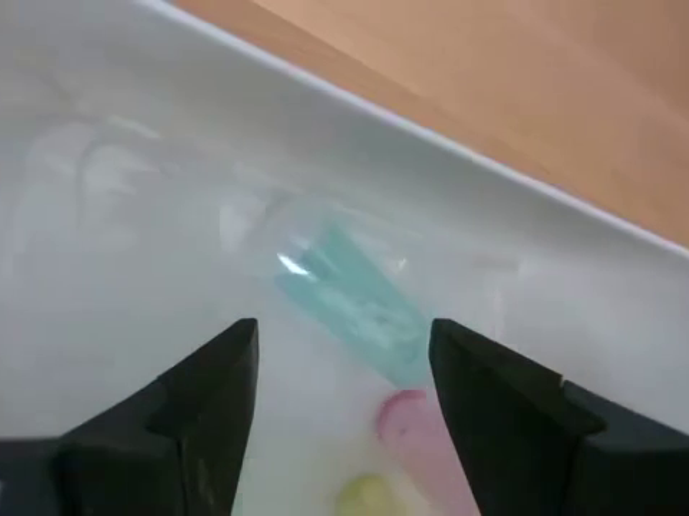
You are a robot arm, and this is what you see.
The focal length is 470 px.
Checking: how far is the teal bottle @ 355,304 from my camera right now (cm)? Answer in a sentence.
The depth at the teal bottle @ 355,304 is 16 cm.
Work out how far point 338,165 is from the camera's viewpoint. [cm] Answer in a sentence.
The z-distance from the camera to point 338,165 is 15 cm.
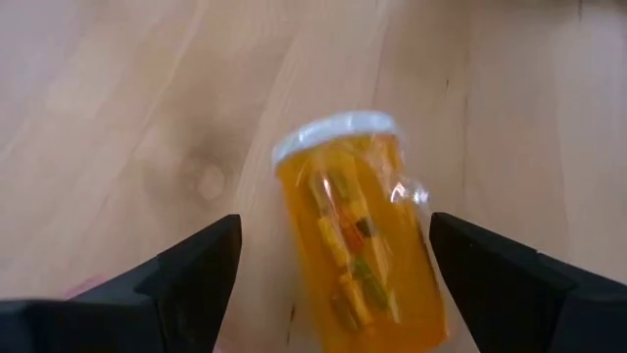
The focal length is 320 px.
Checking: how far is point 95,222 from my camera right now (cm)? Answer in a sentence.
The depth at point 95,222 is 12 cm.
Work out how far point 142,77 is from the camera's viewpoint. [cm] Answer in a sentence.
The z-distance from the camera to point 142,77 is 15 cm.
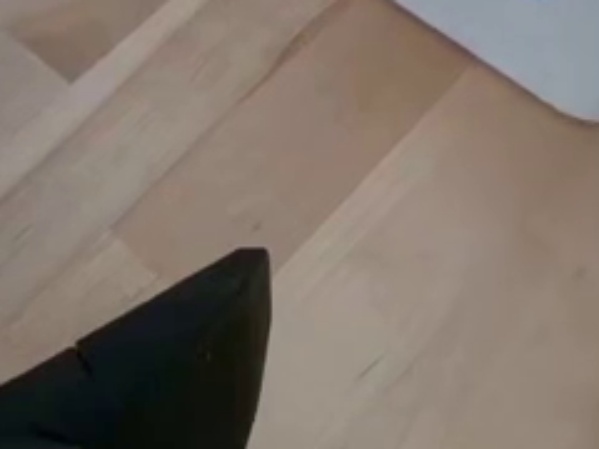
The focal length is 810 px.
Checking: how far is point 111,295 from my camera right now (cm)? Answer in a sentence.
The depth at point 111,295 is 24 cm.
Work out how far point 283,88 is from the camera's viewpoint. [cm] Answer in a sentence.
The z-distance from the camera to point 283,88 is 26 cm.
